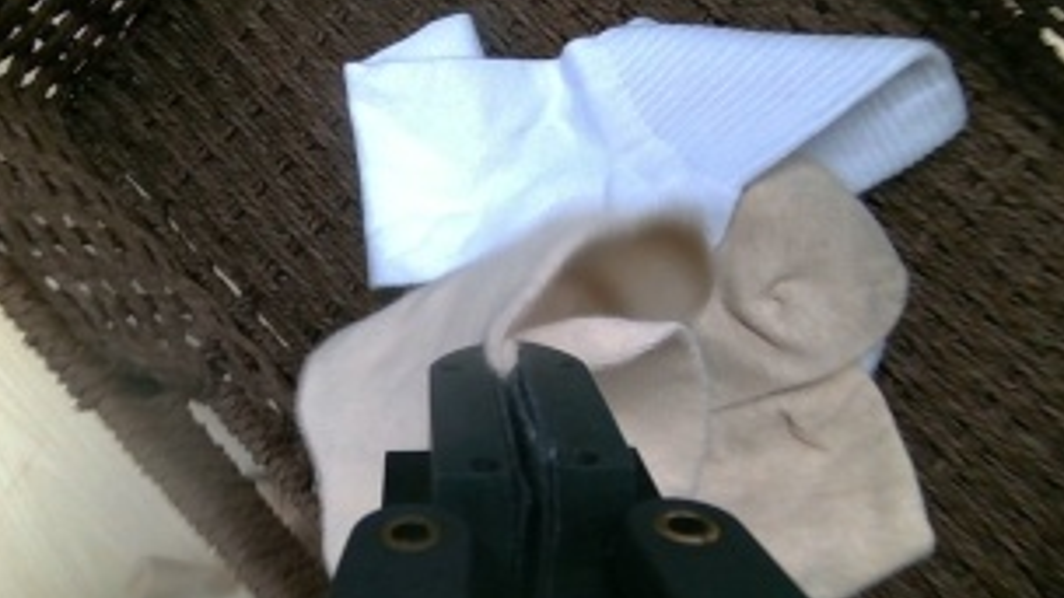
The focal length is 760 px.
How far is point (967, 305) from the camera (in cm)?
23.6
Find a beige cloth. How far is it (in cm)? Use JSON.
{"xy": [719, 337], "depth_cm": 22.3}
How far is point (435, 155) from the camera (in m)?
0.253
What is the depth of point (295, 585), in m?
0.170
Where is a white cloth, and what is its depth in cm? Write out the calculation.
Location: (628, 127)
Opposite edges: (357, 160), (954, 79)
Size in pixels = √((954 - 357)² + (160 - 79)²) = 602 px
Actual size ≈ 18.3 cm
Distance = focal length · actual size / size in pixels = 760 · 18.3 / 602 = 23.1 cm
